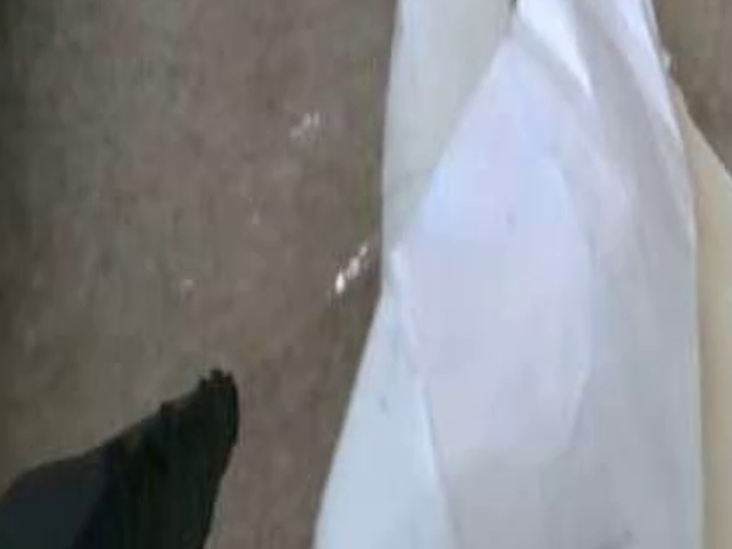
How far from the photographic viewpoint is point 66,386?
20.8 centimetres

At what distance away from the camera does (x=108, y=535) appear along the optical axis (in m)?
0.093

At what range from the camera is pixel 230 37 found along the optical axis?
244 mm

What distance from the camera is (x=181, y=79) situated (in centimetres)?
24.2

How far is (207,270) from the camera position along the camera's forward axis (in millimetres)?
212

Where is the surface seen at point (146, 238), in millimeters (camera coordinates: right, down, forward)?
(-52, -6, 221)

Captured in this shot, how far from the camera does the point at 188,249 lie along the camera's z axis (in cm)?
21.6

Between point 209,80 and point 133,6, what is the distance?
0.035m

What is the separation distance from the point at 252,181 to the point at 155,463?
0.120 metres

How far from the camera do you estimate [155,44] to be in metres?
0.249

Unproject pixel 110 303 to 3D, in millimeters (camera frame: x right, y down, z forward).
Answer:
(-59, 6, 215)

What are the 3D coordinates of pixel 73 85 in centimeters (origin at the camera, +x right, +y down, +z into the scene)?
(-7.7, -3.7, 25.1)

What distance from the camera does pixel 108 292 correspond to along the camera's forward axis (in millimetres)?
217

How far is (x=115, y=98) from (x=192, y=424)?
14.4cm

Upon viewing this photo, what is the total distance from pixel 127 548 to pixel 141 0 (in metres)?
0.184

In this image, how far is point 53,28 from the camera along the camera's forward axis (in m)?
0.264

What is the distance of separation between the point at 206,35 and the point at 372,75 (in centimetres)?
5.0
